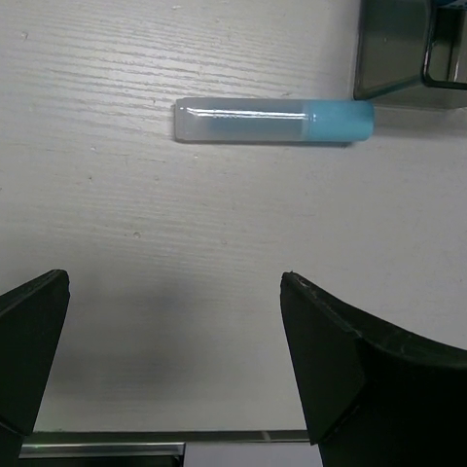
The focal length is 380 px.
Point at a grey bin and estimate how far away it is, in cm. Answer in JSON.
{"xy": [427, 49], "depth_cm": 17.4}
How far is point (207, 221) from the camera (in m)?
0.24
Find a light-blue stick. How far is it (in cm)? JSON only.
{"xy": [274, 121], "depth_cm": 21.6}
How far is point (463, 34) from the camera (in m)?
0.24
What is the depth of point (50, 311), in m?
0.13
